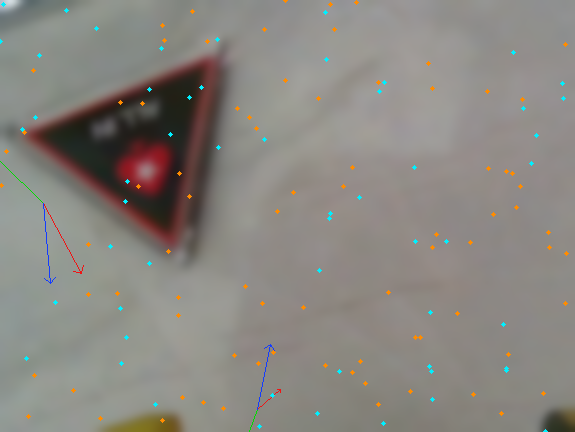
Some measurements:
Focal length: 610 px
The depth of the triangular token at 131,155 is 17.2 cm.
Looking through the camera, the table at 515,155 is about 16.3 cm away.
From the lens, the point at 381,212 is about 16.4 cm away.
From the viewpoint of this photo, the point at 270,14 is 19.1 cm away.
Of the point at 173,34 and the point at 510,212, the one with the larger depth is the point at 173,34.
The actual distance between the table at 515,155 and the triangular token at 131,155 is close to 10.7 cm.
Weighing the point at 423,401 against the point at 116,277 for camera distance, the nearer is the point at 423,401.
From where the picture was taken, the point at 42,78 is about 19.5 cm away.
